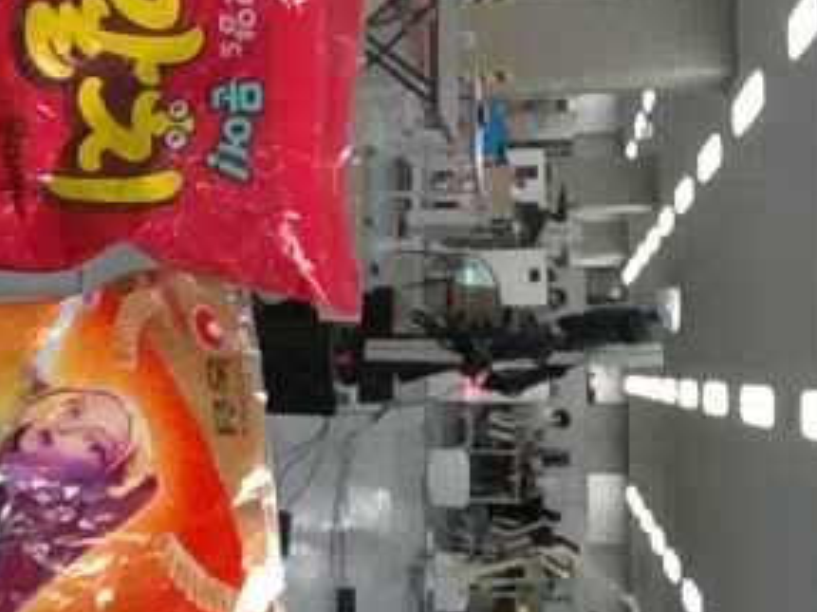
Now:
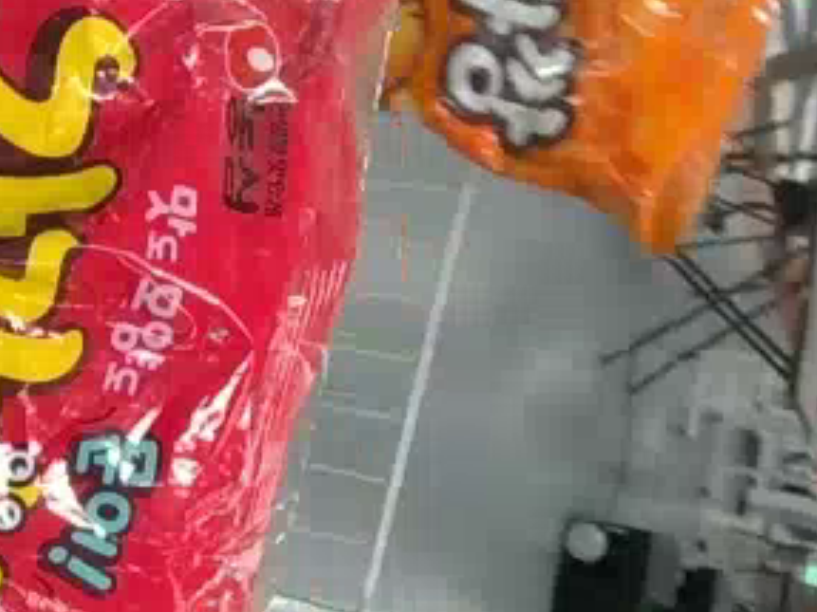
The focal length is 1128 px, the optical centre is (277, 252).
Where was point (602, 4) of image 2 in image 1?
out of view
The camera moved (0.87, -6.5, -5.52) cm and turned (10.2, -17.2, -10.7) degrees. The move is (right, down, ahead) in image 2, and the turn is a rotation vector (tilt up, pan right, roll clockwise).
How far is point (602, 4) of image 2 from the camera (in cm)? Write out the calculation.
Match in image 1: out of view, so can't triangulate
Depth by eye ≈ 42.6 cm
